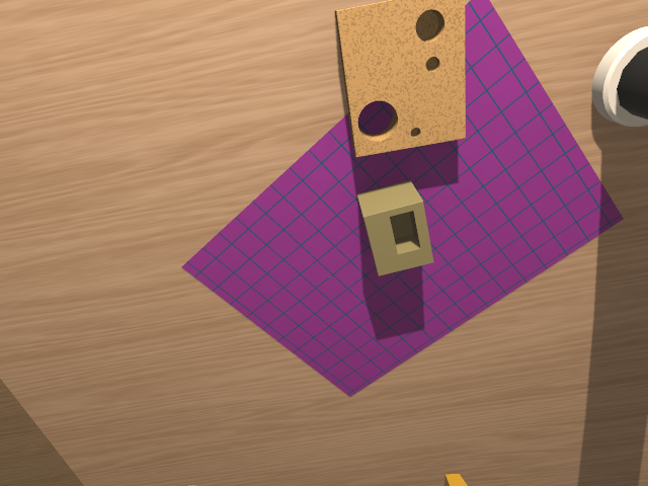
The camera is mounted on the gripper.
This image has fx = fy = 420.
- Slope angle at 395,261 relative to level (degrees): 0 degrees
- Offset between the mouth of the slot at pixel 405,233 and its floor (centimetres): 3.3 cm
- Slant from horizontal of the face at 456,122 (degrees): 0 degrees
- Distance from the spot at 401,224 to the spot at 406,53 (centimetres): 16.9 cm
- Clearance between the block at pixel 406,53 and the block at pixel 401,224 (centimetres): 4.4 cm
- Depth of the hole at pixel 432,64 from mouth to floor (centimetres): 1.0 cm
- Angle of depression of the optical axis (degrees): 61 degrees
